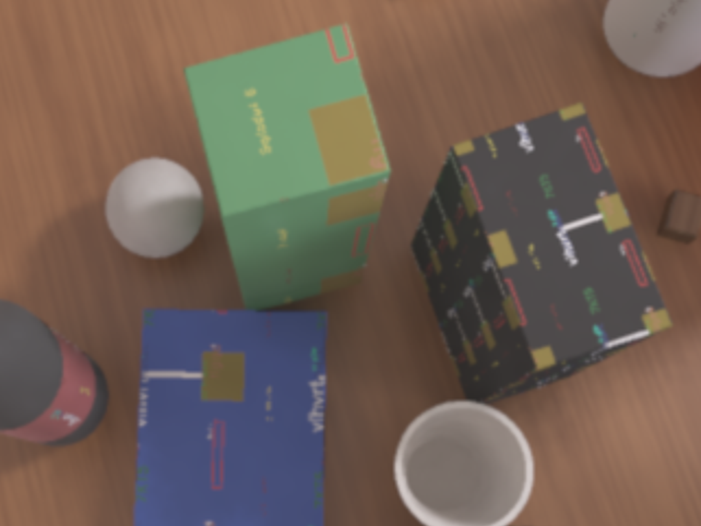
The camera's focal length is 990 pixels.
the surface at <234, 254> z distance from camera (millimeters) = 458
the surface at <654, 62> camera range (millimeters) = 618
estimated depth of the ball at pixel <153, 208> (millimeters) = 545
